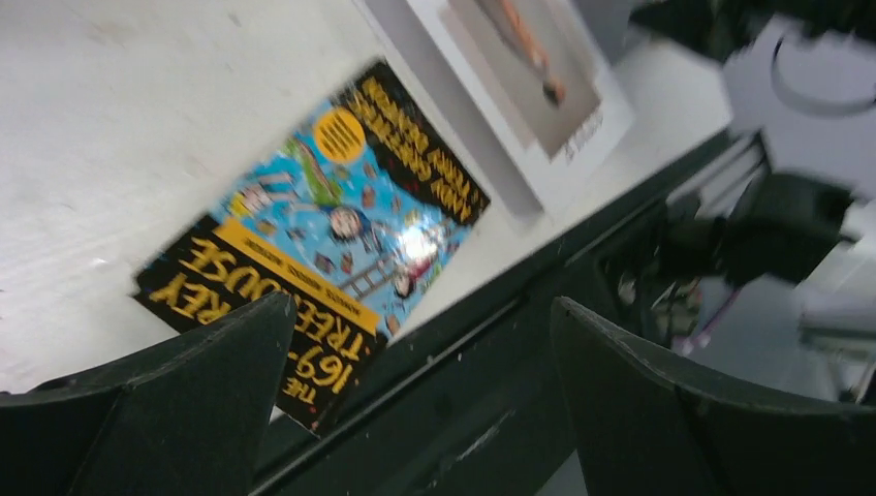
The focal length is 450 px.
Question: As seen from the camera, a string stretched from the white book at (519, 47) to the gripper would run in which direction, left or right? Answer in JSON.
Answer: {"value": "left"}

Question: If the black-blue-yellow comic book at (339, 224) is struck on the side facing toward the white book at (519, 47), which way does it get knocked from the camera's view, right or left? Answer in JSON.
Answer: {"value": "left"}

